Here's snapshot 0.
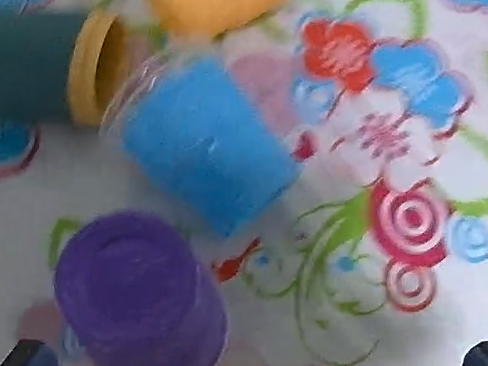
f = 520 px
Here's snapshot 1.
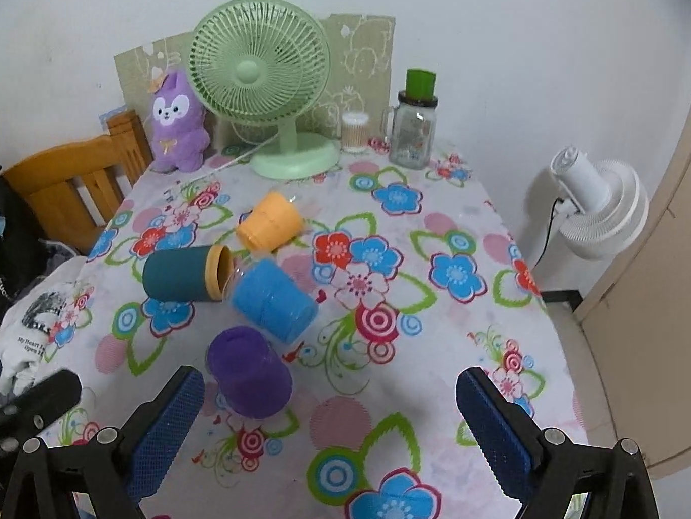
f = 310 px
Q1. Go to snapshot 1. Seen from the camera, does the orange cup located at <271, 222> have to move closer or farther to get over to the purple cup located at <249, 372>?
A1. closer

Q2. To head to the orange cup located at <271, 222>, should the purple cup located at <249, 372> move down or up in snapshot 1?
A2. up

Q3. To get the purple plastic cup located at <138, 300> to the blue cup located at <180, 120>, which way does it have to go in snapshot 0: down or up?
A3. up

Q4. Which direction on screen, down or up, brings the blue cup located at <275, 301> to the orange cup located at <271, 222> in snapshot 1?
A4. up

